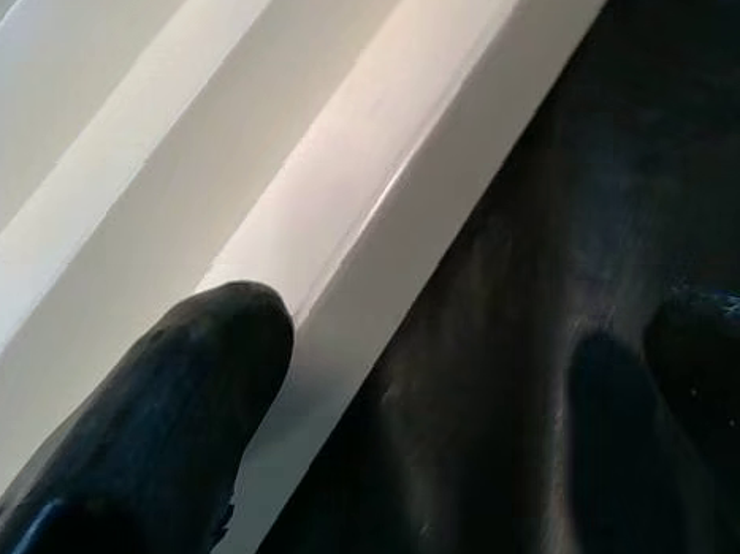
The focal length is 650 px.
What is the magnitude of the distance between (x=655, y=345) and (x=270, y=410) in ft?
0.211

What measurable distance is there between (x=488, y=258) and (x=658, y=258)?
0.033 metres

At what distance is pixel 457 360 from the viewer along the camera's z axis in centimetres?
12.6

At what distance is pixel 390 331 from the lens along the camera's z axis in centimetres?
12.6

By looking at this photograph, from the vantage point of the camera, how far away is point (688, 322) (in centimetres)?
8.6

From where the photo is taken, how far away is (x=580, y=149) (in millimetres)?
133

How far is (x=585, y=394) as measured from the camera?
11.3 cm

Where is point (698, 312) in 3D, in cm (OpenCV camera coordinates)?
(4.5, 0.5, 8.5)

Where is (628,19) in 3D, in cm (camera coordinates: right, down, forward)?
(6.0, -5.9, 14.0)

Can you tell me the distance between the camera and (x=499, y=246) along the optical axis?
132mm

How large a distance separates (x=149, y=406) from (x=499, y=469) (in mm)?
70

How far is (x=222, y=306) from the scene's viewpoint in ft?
0.277

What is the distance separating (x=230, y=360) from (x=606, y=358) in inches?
2.75

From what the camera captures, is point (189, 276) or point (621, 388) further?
point (189, 276)

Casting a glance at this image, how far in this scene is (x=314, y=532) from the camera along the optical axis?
12.3cm

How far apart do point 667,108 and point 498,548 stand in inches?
3.69

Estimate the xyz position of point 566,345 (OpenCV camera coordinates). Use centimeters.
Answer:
(3.7, 1.3, 11.9)

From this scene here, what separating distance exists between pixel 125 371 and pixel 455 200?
7.4cm

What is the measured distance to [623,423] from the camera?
108 mm

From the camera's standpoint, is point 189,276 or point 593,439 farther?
point 189,276
